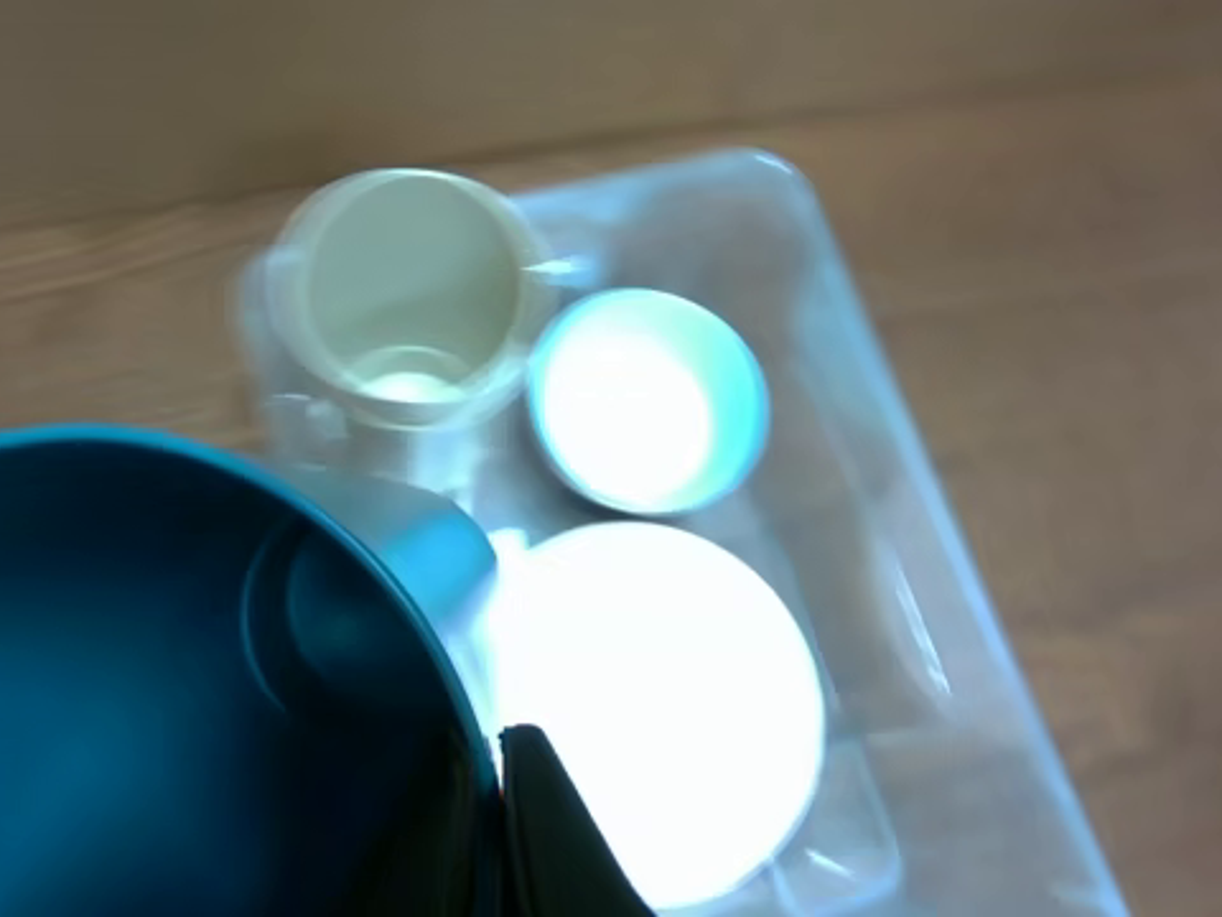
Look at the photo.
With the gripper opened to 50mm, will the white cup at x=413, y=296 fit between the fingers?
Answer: no
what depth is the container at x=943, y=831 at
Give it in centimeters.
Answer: 41.8
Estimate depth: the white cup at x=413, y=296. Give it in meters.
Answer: 0.400
